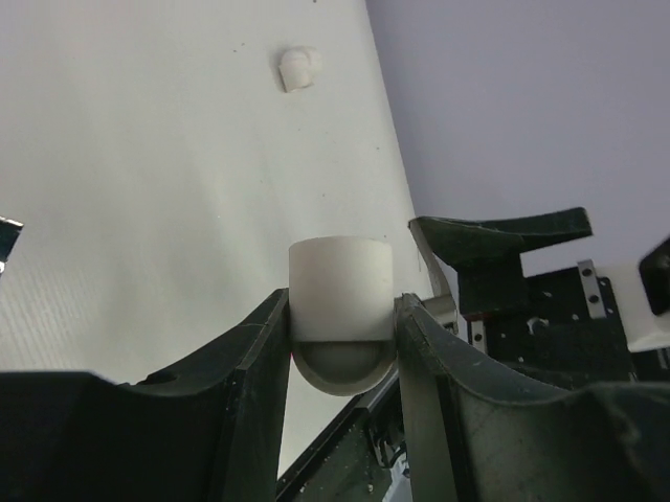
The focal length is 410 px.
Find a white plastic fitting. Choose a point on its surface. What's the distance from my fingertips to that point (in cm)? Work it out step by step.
Where the fingertips would meet: pixel (343, 304), depth ≈ 14.9 cm
White plastic fitting: pixel (300, 65), depth ≈ 47.0 cm
Ahead = object depth − fingertip depth = 47.0 − 14.9 = 32.1 cm
Right of the fingertips ≈ -4.7 cm
Down from the fingertips ≈ -23.4 cm
Total distance = √(ahead² + right² + down²) = √(32.1² + (-4.7)² + (-23.4)²) = 40.0 cm
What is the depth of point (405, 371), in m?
0.126
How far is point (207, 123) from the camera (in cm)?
37.6
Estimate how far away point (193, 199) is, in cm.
34.9
